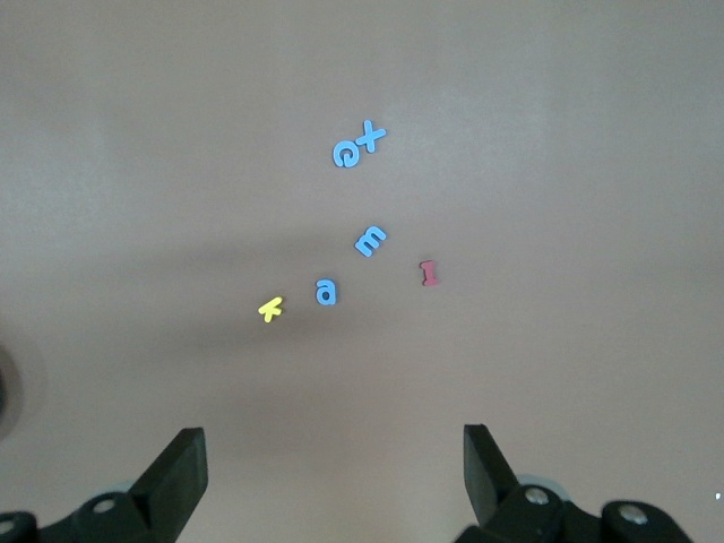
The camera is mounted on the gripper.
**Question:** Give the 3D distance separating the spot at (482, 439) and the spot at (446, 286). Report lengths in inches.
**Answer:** As the crow flies, the spot at (482, 439) to the spot at (446, 286) is 17.4 in.

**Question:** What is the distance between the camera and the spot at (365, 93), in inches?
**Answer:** Seen from the camera, the spot at (365, 93) lies at a depth of 20.5 in.

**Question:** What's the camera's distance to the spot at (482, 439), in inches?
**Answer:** Looking through the camera, the spot at (482, 439) is about 5.2 in away.

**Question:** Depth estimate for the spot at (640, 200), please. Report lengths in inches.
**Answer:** The camera's distance to the spot at (640, 200) comes out to 21.4 in.

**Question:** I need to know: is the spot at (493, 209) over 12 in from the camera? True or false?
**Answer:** True.

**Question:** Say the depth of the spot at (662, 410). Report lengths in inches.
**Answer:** The spot at (662, 410) is at a depth of 23.6 in.

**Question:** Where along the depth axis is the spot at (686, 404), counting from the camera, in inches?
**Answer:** In this image, the depth of the spot at (686, 404) is roughly 23.5 in.

